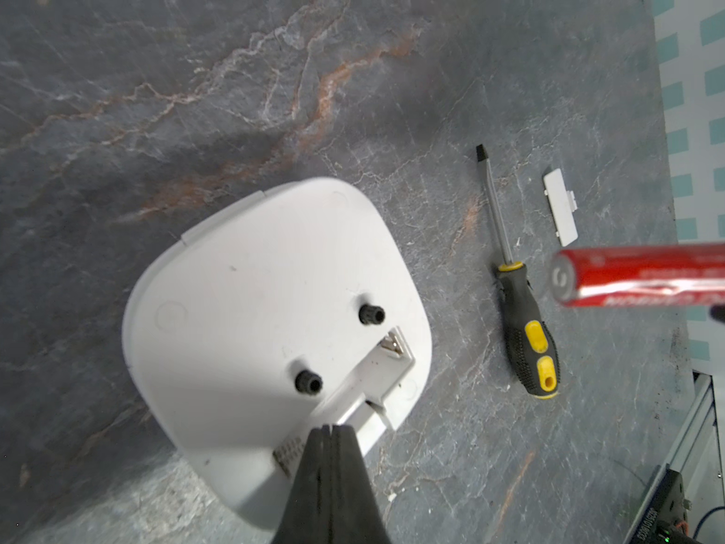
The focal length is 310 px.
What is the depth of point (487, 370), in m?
0.20
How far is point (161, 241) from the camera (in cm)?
11.0
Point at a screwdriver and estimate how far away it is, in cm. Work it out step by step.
Location: (531, 351)
Edge pixels: (476, 154), (544, 398)
Size in the image = √((544 - 476)² + (398 - 154)²) = 253 px
Real size ≈ 15.1 cm
Distance from the camera = focal length × real size / size in the image = 310 × 15.1 / 253 = 18.5 cm
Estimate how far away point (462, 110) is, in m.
0.20
